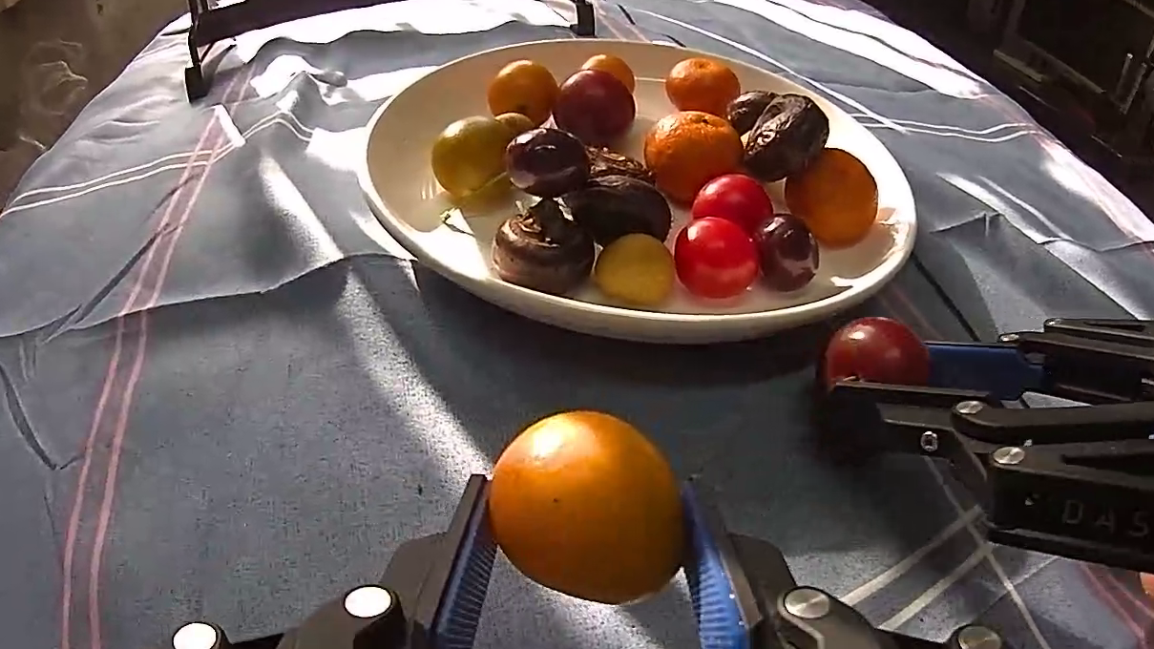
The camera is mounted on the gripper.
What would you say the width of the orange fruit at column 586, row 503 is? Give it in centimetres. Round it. 4 centimetres.
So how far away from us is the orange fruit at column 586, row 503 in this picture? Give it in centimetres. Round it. 10 centimetres.
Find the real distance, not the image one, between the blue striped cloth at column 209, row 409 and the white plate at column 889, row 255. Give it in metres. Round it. 0.26 metres.
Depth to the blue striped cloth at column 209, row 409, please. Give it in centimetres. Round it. 18 centimetres.
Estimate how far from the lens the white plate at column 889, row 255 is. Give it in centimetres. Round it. 21 centimetres.
